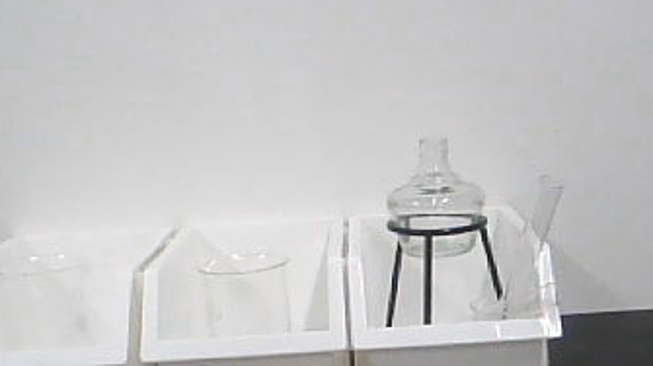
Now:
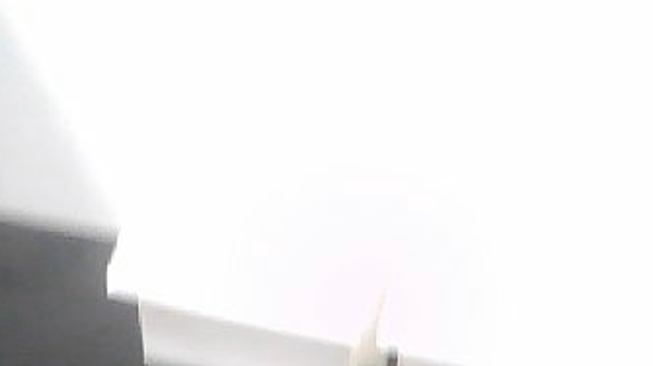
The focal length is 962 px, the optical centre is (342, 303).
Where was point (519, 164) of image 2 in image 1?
[216, 218]
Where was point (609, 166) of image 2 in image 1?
[279, 206]
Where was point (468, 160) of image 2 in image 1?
[178, 224]
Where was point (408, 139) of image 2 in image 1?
[128, 217]
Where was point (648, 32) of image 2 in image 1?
[280, 108]
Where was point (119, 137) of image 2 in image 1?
out of view
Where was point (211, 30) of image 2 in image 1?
out of view
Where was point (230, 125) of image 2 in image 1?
out of view
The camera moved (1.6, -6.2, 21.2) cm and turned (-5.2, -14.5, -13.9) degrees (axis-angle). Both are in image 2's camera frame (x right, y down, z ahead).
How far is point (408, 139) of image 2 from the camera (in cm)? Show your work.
Match in image 1: (128, 217)
Lens distortion: small
With the camera's turn undone = (128, 217) rotated by (5.2, 14.5, 13.9) degrees = (409, 112)
Shift in y = 112 − 139 = -27 px
Pixels from centre = 112 − 303 = -191 px
Depth = (focal length × move down − pixels from centre × move ahead) ÷ shift = (962 × (-6.2) − (-191) × 21.2) ÷ (-27) = (-5964.4 − (-4049.2)) ÷ (-27) = -1915.2 ÷ (-27) = 70.9 cm
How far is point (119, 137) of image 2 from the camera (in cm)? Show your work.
Match in image 1: out of view, so can't triangulate
Estimated depth ≈ 78.6 cm
